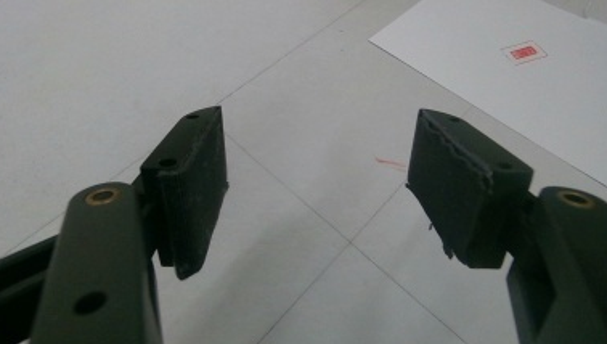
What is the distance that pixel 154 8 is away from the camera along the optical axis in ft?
0.684

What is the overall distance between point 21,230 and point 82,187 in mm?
27

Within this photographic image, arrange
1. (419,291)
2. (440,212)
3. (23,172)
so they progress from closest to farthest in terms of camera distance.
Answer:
1. (440,212)
2. (419,291)
3. (23,172)

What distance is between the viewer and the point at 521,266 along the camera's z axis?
7.1cm

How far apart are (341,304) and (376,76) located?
116mm

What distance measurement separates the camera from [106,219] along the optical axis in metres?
0.069

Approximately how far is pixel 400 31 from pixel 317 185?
113 mm

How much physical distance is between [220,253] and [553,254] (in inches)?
4.16

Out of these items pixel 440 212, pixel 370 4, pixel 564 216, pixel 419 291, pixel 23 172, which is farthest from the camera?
pixel 370 4

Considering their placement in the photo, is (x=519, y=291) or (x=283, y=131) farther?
(x=283, y=131)

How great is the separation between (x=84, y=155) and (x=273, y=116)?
8.8 cm

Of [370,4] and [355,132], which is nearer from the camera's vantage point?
[355,132]

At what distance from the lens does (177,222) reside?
0.268 ft

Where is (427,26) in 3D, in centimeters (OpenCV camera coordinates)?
(7.3, -8.5, 20.4)

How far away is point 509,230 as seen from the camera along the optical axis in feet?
0.256

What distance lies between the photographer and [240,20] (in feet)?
0.670

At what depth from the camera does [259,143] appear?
0.525ft

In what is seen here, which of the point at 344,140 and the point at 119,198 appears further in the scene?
the point at 344,140

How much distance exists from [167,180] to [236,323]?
0.222ft

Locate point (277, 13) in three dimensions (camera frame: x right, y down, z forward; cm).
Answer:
(-1.6, -9.5, 20.8)

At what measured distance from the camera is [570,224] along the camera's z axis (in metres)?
0.064

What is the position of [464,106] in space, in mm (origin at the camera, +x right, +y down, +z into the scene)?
(80, -32, 173)

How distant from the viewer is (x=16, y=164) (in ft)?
0.496
